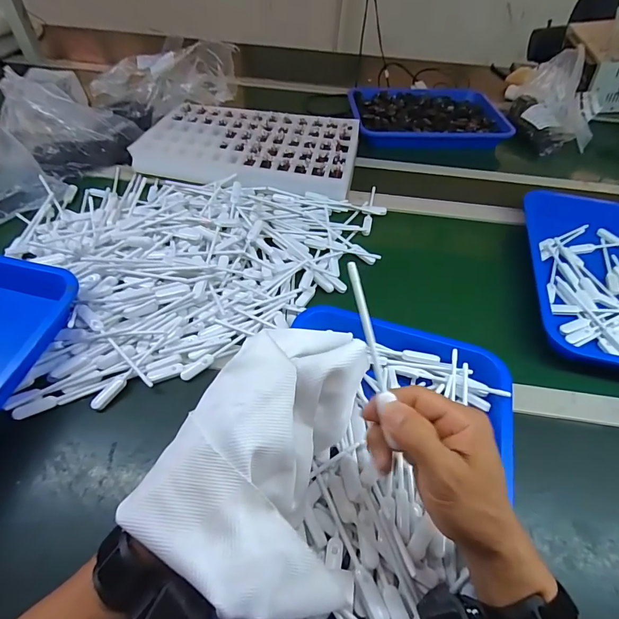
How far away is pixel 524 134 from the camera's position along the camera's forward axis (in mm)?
909

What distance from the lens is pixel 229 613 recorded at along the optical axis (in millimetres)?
250

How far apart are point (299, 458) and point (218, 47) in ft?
2.971

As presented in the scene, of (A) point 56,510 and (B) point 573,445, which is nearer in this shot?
(A) point 56,510

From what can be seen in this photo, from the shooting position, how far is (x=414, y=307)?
0.621 m

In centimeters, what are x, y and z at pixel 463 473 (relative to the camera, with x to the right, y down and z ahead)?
(10.4, 11.0, 25.8)

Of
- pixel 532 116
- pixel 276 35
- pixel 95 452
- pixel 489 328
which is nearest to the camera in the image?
pixel 95 452

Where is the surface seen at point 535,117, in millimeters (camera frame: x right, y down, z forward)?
(540, -460, 916)

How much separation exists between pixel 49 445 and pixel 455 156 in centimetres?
93.3

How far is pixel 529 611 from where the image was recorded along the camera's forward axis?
25.3cm

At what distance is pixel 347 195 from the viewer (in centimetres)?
73.9

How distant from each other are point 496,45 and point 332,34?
0.808 meters

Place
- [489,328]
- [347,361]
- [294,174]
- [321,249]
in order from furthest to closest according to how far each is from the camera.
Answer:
[294,174] → [321,249] → [489,328] → [347,361]

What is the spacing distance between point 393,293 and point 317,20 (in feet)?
6.467

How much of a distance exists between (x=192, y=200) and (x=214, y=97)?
1.227 ft

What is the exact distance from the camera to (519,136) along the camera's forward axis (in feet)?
2.989

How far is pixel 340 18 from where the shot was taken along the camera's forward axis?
1.897 m

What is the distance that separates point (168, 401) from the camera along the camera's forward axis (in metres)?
0.467

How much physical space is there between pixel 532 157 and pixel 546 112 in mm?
122

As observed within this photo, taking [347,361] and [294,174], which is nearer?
[347,361]

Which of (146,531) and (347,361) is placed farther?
(347,361)

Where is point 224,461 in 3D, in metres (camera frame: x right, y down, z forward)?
(-0.061, 0.110, 0.277)

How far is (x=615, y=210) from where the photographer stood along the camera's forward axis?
713mm
